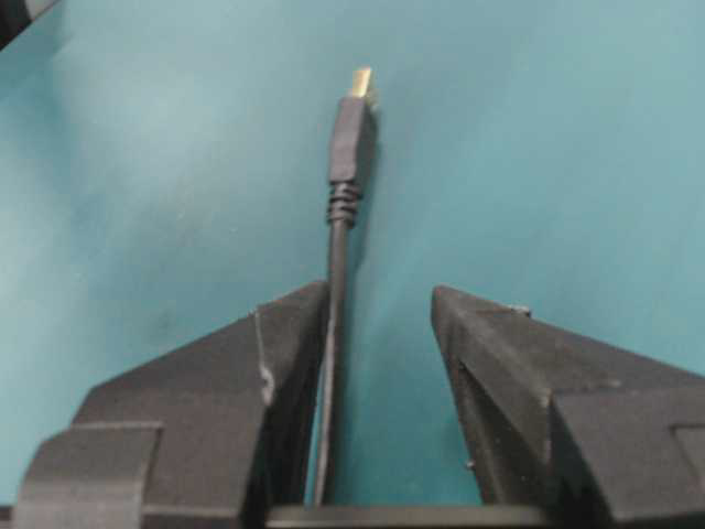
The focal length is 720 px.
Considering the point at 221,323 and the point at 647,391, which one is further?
the point at 221,323

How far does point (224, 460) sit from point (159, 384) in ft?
0.059

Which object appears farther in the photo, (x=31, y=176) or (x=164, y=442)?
(x=31, y=176)

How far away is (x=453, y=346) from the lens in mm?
139

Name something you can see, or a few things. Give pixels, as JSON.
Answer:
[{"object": "wire", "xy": [336, 285]}]

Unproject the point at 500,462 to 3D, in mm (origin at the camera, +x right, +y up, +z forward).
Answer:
(25, -30, 116)

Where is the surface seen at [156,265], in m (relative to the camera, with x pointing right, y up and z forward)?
(-0.050, 0.002, 0.189)

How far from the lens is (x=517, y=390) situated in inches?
4.09

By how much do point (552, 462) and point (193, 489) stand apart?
0.045 m

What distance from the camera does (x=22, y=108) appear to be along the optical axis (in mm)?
199

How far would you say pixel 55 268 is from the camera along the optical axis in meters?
0.184

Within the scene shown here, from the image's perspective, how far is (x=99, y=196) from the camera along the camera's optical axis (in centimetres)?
19.4

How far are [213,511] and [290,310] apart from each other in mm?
61

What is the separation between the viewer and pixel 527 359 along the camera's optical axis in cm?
10.1

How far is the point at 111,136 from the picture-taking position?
0.660 ft

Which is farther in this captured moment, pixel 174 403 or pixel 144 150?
pixel 144 150

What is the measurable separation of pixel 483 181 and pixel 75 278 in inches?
4.35

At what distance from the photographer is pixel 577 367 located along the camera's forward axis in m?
0.097
